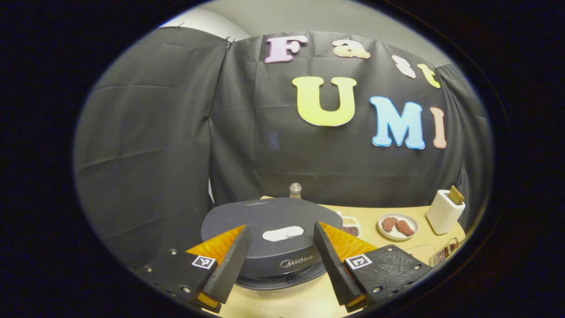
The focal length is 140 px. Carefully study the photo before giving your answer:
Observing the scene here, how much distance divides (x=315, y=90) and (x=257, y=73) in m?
0.429

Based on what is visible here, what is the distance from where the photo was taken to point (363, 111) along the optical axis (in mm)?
618

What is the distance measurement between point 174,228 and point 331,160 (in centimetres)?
101.2

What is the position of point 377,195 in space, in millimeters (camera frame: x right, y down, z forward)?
(552, 229, 657)

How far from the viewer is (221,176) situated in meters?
0.901

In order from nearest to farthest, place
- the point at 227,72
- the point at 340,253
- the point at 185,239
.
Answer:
the point at 340,253 → the point at 185,239 → the point at 227,72

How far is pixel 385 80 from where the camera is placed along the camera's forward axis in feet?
1.762

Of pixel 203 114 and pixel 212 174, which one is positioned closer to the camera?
pixel 203 114

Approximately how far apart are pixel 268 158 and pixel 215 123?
463 mm

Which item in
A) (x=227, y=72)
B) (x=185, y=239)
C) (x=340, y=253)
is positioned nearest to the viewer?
(x=340, y=253)

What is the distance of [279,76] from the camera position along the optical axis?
2.402 feet

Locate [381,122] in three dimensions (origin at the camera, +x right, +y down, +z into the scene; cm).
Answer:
(53.1, -23.1, 59.4)

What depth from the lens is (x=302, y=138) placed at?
0.720m

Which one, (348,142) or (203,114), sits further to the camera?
(203,114)

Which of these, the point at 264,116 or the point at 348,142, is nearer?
the point at 348,142

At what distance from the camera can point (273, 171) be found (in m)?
0.798

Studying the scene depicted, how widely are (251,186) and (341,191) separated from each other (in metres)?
0.555

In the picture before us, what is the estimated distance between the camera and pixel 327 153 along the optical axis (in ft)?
2.302

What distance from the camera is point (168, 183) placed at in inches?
22.76

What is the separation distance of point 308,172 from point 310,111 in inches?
14.56

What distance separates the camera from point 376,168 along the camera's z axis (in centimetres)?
63.7

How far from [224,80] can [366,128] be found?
1001mm

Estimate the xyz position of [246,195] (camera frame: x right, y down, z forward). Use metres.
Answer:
(-0.246, 0.274, 0.913)
